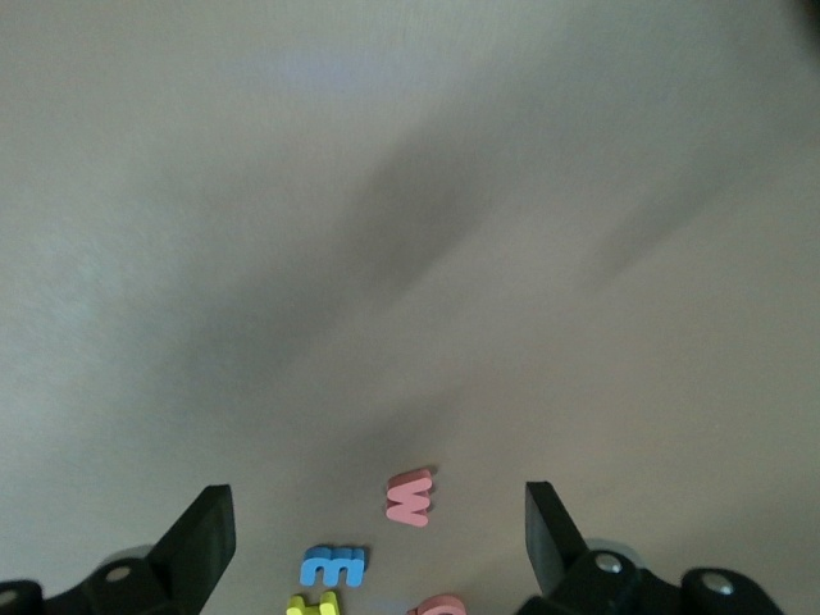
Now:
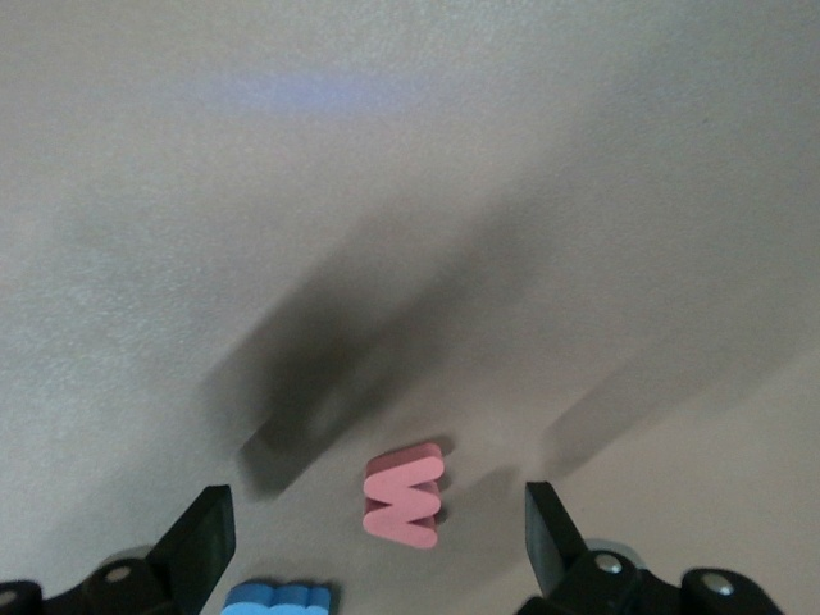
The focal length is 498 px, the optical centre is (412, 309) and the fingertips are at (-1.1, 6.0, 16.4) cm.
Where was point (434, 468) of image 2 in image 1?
[427, 483]
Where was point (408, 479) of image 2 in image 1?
[412, 489]
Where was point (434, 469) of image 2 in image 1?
[427, 484]
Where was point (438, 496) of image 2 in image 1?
[428, 498]
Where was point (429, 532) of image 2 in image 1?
[423, 517]
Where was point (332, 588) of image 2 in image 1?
[365, 549]
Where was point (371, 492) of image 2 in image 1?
[391, 496]
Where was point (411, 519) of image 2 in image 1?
[413, 510]
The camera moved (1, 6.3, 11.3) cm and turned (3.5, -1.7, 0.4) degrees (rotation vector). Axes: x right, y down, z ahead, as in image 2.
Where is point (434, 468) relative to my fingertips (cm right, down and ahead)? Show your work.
Match in image 1: (427, 483)
Lens distortion: small
Without the rotation = (427, 483) rotated by (-3.5, 1.7, -0.4) degrees = (444, 518)
Parallax in y = 518 - 468 = 50 px
Pixels from centre = 518 - 309 = 209 px
Depth = (focal length · move down - pixels from centre · move ahead) / parallax = (498 · 6.3 - 209 · 11.3) / 50 = (3137.4 - 2361.7) / 50 = 775.7 / 50 = 15.5 cm
Right of the camera = (x - centre x) · depth / focal length = (434 - 412) · 15.5 / 498 = 0.7 cm
Down from the camera = (y - centre y) · depth / focal length = (468 - 309) · 15.5 / 498 = 4.9 cm
From the fingertips = (right, down, depth) - fingertips = (0.7, 4.9, 15.5) - (-1.1, 6.0, 16.4) = (1.8, -1.1, -0.9) cm
Between the fingers? maybe
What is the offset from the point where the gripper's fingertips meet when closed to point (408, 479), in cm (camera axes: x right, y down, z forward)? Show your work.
Match in image 1: (412, 489)
Lens distortion: small
Without the rotation = (412, 489) rotated by (-3.5, 1.7, -0.4) degrees = (428, 524)
Parallax in y = 524 - 479 = 45 px
Pixels from centre = 524 - 309 = 215 px
Depth = (focal length · move down - pixels from centre · move ahead) / parallax = (498 · 6.3 - 215 · 11.3) / 45 = (3137.4 - 2429.5) / 45 = 707.9 / 45 = 15.7 cm
Right of the camera = (x - centre x) · depth / focal length = (408 - 412) · 15.7 / 498 = -0.1 cm
Down from the camera = (y - centre y) · depth / focal length = (479 - 309) · 15.7 / 498 = 5.4 cm
From the fingertips = (right, down, depth) - fingertips = (-0.1, 5.4, 15.7) - (-1.1, 6.0, 16.4) = (1.0, -0.6, -0.7) cm
Between the fingers? yes
